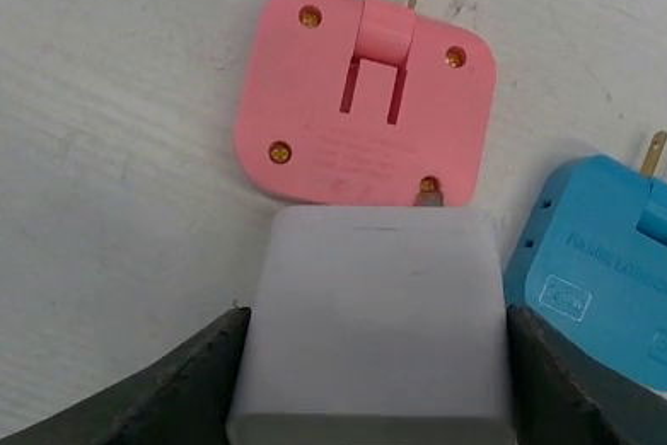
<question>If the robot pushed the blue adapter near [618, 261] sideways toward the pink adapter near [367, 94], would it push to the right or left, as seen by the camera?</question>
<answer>left</answer>
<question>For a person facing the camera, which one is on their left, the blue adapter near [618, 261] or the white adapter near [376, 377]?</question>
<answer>the blue adapter</answer>
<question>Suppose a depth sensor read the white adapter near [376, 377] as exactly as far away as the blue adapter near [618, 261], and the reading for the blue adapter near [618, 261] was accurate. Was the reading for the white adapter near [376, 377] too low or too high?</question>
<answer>too high</answer>
